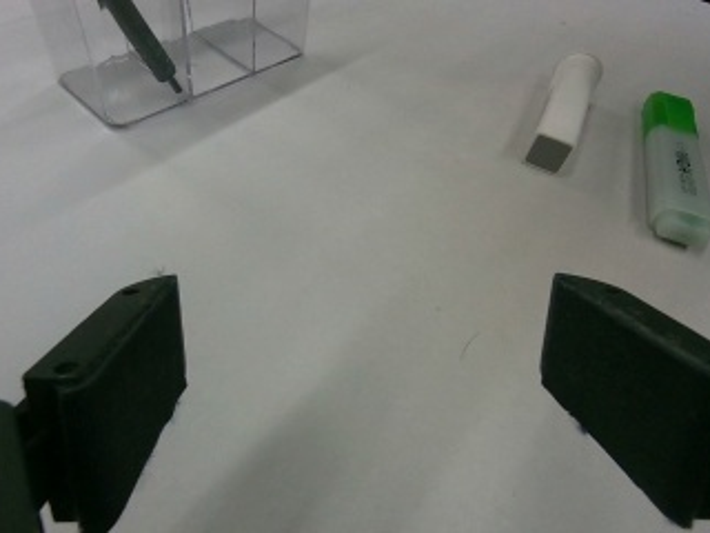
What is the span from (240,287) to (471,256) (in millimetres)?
96

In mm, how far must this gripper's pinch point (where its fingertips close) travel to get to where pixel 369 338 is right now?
60

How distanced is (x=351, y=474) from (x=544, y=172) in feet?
0.599

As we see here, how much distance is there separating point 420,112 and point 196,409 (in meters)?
0.197

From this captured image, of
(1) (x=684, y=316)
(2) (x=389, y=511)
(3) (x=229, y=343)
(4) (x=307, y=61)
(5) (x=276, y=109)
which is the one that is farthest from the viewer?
(4) (x=307, y=61)

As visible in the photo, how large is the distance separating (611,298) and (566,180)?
7.10 inches

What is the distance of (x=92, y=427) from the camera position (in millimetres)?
58

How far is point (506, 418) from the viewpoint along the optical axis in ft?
0.527

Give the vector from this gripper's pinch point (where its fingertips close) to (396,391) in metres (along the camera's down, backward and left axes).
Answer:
(0.034, -0.046, -0.011)

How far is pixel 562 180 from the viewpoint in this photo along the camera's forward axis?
0.248m

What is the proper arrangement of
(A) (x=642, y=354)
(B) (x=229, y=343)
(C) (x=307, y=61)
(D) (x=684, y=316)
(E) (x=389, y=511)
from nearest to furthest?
(A) (x=642, y=354) < (E) (x=389, y=511) < (B) (x=229, y=343) < (D) (x=684, y=316) < (C) (x=307, y=61)

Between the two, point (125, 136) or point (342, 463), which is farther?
point (125, 136)

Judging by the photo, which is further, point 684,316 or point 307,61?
point 307,61

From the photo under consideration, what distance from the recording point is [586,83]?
0.271 metres

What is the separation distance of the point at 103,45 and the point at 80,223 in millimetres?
74

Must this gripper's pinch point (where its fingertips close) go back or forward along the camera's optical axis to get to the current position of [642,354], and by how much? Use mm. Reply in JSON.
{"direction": "back", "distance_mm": 37}

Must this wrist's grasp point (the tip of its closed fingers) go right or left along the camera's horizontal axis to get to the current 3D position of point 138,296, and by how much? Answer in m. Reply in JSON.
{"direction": "left", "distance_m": 0.040}

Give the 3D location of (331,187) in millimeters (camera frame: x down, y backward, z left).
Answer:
(-36, -217, 11)

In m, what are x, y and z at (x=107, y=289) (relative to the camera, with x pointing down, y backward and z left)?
(0.008, -0.165, 0.088)

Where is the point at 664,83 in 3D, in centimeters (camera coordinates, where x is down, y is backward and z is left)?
(-12.4, -33.6, -20.8)

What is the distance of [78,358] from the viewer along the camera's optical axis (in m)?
0.061

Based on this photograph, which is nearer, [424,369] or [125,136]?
[424,369]

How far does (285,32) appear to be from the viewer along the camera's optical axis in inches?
10.34

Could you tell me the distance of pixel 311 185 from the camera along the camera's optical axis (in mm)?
217

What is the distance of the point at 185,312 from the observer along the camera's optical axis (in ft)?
0.542

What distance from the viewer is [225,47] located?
23.5 centimetres

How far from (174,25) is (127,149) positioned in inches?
2.29
